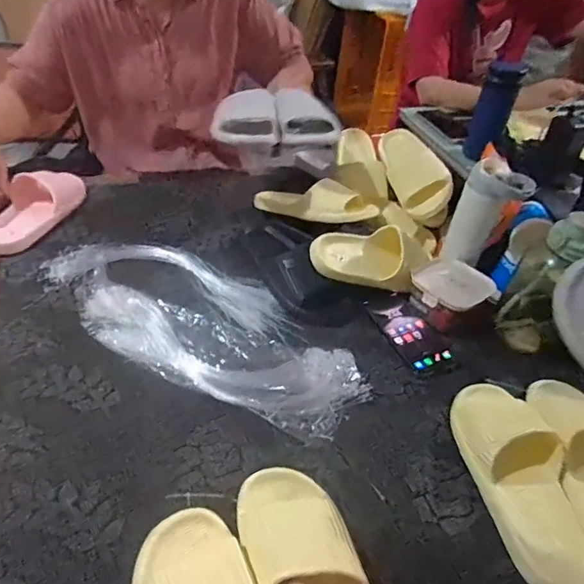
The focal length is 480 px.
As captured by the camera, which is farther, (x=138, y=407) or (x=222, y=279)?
(x=222, y=279)

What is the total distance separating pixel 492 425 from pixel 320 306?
326 mm

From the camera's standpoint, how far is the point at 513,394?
66.2 cm

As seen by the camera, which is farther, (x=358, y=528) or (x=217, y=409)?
(x=217, y=409)

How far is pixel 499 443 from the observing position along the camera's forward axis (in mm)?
578

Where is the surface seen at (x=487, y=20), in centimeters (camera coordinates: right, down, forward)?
(53.7, -74.8, 132.5)

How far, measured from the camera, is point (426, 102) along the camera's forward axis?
1308 mm

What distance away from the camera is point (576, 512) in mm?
544

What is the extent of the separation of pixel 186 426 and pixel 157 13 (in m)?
0.841

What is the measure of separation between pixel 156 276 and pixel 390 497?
0.497 metres

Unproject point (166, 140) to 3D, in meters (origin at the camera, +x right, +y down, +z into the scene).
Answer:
(-0.291, -0.350, 1.092)

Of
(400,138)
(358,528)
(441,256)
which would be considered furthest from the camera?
(400,138)

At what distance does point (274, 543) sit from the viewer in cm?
49.1

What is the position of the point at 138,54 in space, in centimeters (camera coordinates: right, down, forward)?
(-32.2, -49.8, 98.6)

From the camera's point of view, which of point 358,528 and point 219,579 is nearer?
point 219,579

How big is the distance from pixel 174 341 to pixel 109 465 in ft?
0.625

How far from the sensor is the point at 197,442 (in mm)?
582

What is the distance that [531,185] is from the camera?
2.315 ft

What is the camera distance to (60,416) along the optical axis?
0.590 metres

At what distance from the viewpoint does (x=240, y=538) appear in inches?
19.59

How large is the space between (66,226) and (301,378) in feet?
1.751

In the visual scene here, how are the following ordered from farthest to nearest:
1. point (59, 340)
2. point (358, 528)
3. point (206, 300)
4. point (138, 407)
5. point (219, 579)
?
point (206, 300)
point (59, 340)
point (138, 407)
point (358, 528)
point (219, 579)

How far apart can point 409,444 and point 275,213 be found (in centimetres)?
50.0
